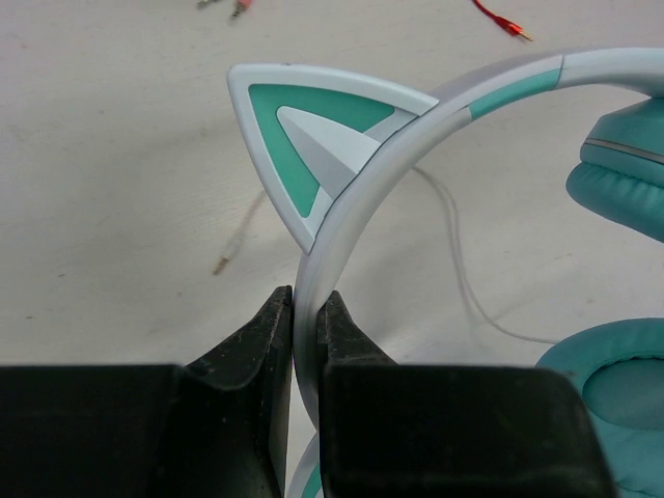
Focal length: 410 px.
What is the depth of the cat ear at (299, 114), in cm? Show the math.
Real span ≈ 4.0 cm
Endpoints: (242, 65), (361, 167)
Span in pixels = √((361 - 242)² + (167 - 65)²) = 157 px
Distance = focal length × real span / span in pixels = 410 × 4.0 / 157 = 10.4 cm
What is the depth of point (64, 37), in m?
0.277
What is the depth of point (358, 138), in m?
0.107
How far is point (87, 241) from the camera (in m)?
0.276
